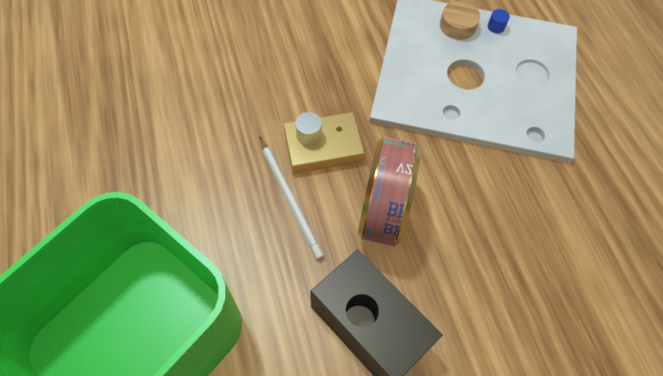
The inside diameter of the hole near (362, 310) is 24 mm.
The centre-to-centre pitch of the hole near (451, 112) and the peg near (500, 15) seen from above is 124 mm.
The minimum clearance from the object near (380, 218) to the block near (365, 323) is 14 mm.
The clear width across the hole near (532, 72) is 34 mm.
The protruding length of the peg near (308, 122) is 19 mm.
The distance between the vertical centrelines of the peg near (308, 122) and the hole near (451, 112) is 140 mm.
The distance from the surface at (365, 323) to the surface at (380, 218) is 84 mm.
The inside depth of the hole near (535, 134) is 7 mm.
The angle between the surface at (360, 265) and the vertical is 90 degrees.
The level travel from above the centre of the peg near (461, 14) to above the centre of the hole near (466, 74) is 64 mm.
